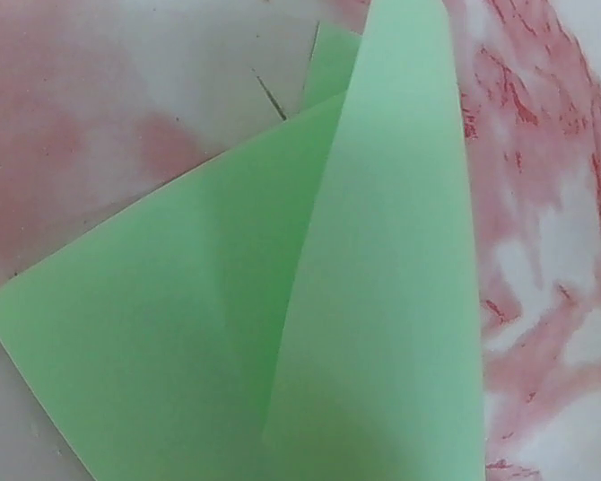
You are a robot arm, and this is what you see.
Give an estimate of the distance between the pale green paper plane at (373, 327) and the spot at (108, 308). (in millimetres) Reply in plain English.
41 millimetres
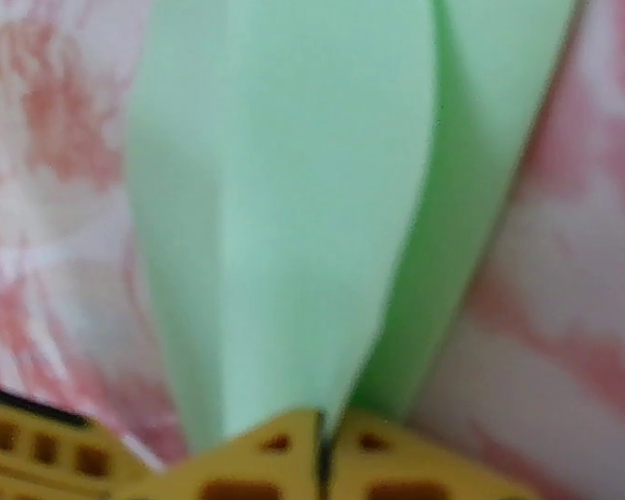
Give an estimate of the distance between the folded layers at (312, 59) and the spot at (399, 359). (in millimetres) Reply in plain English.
45 millimetres
